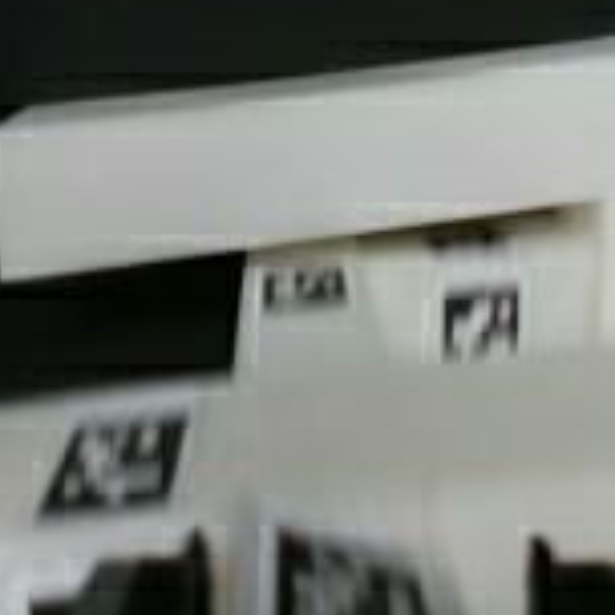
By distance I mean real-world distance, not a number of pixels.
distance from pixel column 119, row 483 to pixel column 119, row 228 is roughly 2.5 inches
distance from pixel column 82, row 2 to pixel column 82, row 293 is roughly 1.8 inches
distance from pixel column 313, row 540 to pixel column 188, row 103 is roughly 3.6 inches
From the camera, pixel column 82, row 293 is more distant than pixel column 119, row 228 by 1.0 inches.
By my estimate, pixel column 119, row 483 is 4.0 inches from the camera.
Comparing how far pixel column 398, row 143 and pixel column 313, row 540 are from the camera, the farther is pixel column 398, row 143.
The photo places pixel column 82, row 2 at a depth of 6.8 inches.
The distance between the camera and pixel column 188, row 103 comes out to 6.5 inches.
